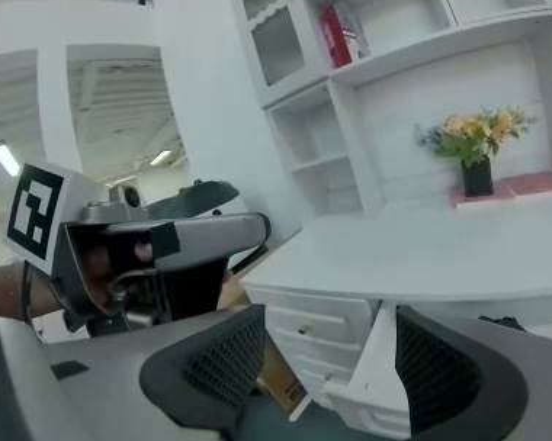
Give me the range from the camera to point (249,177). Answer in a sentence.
The range from the camera to point (249,177) is 135.7 cm.

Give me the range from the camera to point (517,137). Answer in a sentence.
The range from the camera to point (517,137) is 31.8 cm.

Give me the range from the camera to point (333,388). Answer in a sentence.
The range from the camera to point (333,388) is 26.3 cm.

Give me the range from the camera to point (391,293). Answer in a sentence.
The range from the camera to point (391,293) is 35.9 cm.

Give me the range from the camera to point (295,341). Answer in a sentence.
The range from the camera to point (295,341) is 63.6 cm.

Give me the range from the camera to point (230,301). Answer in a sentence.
The range from the camera to point (230,301) is 75.9 cm.

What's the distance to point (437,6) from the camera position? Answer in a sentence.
The distance from the camera to point (437,6) is 34.2 cm.

